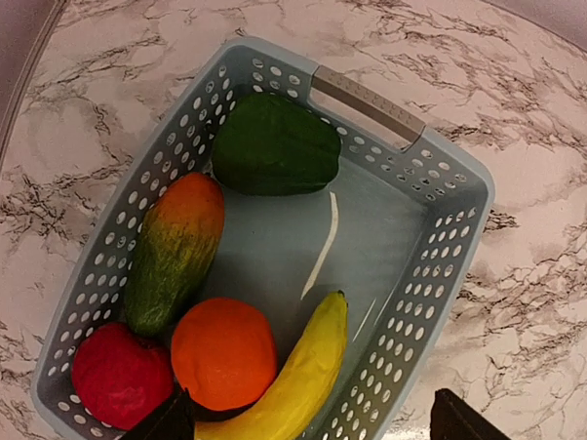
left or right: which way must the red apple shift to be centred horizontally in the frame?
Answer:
right
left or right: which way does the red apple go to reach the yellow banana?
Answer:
right
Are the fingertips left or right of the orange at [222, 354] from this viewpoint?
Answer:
right
